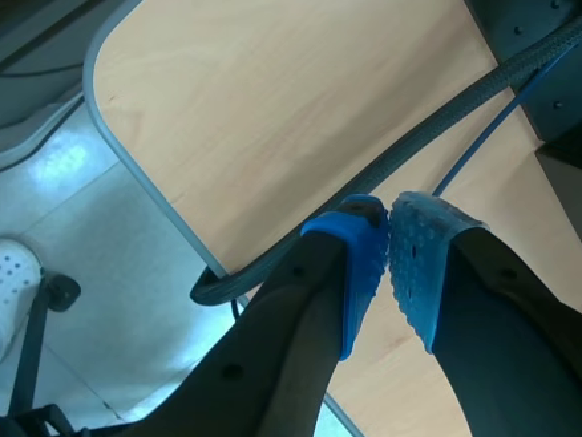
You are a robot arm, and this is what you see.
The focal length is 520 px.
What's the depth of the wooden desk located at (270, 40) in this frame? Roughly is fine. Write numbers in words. Thirteen inches
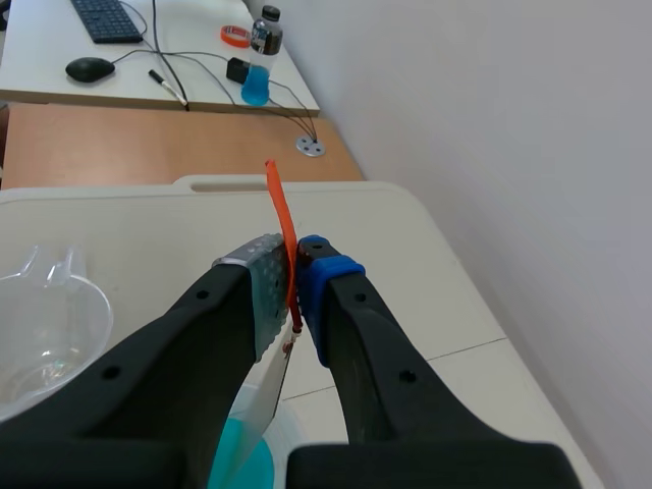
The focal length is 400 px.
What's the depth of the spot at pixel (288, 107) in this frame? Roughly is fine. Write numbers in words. Forty inches
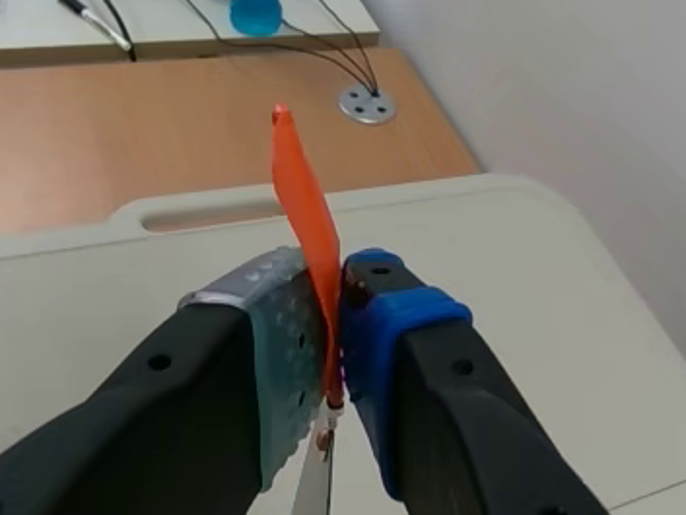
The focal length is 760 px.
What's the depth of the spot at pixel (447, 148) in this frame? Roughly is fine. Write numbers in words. Thirty-seven inches
